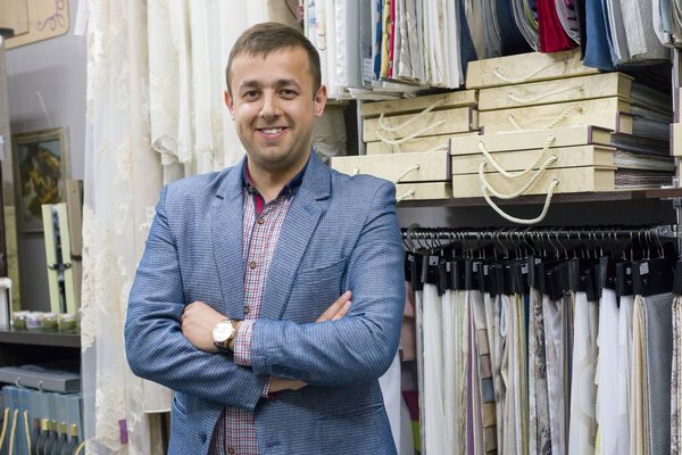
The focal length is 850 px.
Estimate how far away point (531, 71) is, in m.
2.137
